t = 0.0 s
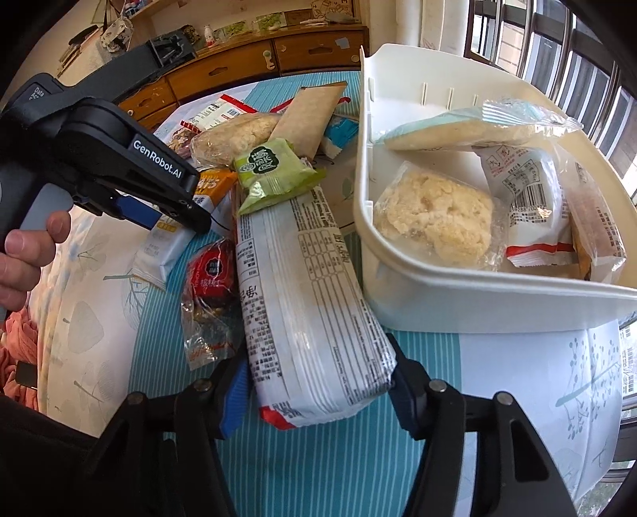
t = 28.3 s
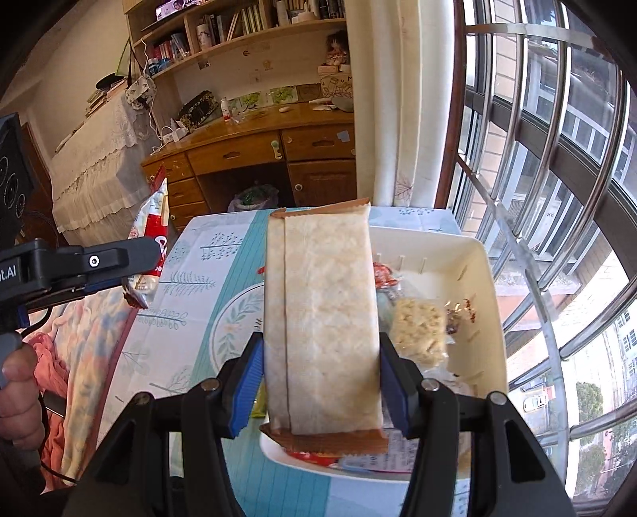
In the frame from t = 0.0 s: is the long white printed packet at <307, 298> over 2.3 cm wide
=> Yep
